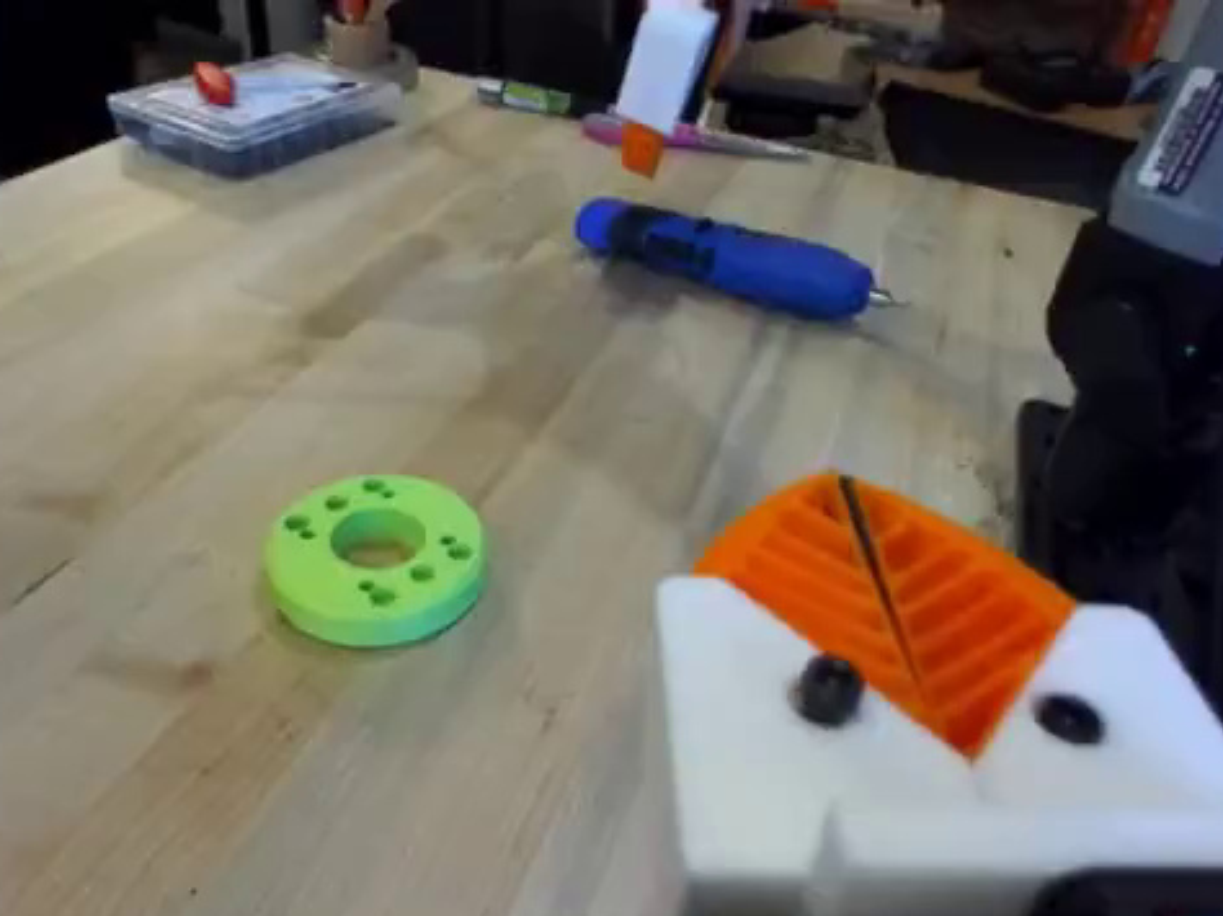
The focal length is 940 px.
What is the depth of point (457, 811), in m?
0.313
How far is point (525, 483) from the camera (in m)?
0.454
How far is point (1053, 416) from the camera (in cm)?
53.7
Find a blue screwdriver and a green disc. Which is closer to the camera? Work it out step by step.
Blue screwdriver: pixel (803, 279), depth ≈ 59.3 cm
Green disc: pixel (377, 540), depth ≈ 40.4 cm
Compare the depths: 40.4 < 59.3
Closer to the camera: green disc
